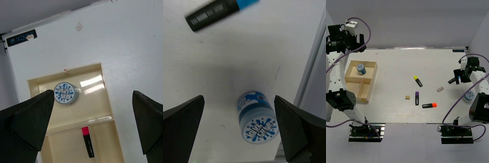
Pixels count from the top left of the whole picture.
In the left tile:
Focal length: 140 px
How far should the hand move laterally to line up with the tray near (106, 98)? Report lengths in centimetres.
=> Around 3.5 centimetres to the right.
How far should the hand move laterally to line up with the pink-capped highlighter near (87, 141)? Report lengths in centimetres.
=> Around 2.5 centimetres to the left.
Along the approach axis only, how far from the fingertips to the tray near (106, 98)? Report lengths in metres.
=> About 0.163 metres, forward only.
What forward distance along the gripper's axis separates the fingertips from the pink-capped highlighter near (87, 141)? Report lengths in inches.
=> Still 1.7 inches.
